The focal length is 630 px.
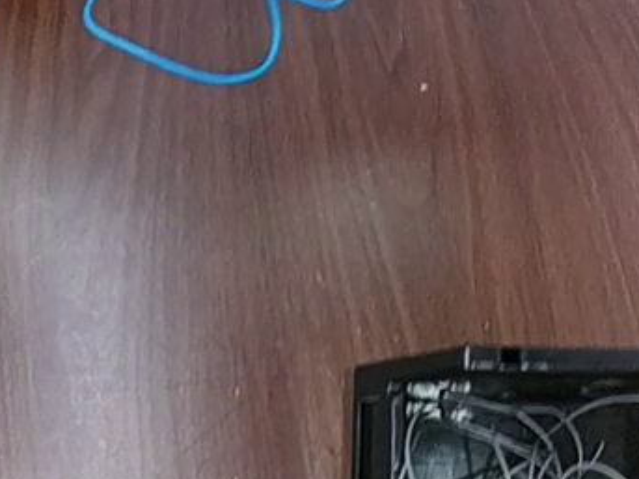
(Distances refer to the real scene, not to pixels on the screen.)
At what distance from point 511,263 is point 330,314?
9.6 centimetres

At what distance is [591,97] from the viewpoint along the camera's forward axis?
35.1 centimetres

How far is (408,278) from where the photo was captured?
0.313 m

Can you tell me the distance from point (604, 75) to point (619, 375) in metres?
0.213

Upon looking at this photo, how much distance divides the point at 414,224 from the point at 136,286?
0.146 metres

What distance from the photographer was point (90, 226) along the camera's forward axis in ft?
1.077

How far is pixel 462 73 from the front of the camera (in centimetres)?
35.9

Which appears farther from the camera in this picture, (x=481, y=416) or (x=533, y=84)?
(x=533, y=84)

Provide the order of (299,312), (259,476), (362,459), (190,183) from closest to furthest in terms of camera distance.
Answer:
(362,459), (259,476), (299,312), (190,183)

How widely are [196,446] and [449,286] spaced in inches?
5.76

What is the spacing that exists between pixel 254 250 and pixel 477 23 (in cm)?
20.1

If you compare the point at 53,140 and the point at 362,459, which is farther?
the point at 53,140

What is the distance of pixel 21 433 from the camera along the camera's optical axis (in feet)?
0.941

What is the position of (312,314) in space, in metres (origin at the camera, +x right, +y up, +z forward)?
(-0.004, -0.036, 0.308)

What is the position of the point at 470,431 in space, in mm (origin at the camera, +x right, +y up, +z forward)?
(70, -90, 281)

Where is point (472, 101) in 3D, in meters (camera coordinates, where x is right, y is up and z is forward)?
(0.088, 0.079, 0.351)

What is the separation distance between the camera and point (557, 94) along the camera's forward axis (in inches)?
13.87

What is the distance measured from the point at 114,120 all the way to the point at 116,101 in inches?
0.52

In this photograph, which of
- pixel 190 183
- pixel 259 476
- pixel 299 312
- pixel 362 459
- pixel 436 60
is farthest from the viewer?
pixel 436 60

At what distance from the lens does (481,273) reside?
31.3 centimetres

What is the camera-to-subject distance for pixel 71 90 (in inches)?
14.27

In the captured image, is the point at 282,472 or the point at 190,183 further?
the point at 190,183

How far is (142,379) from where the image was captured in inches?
11.70
